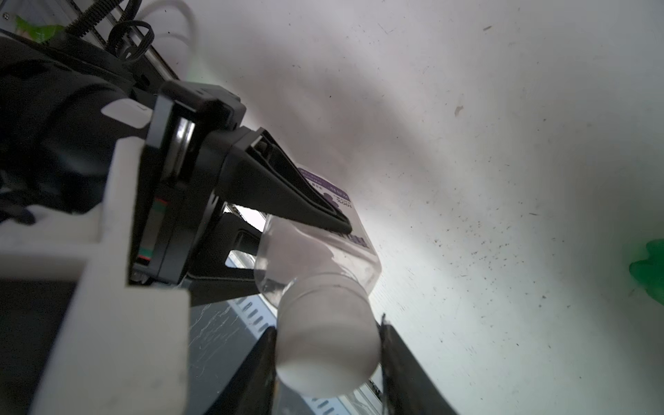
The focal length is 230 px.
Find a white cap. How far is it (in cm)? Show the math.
Pixel: (328, 339)
Endpoints: (277, 335), (379, 335)
Apparent size = 379 - 277 = 102 px
Physical size ≈ 3.7 cm
Distance = focal length × physical size / apparent size = 230 × 3.7 / 102 = 8.3 cm
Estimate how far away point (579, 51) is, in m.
0.230
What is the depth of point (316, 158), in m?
0.278
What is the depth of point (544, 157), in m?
0.242
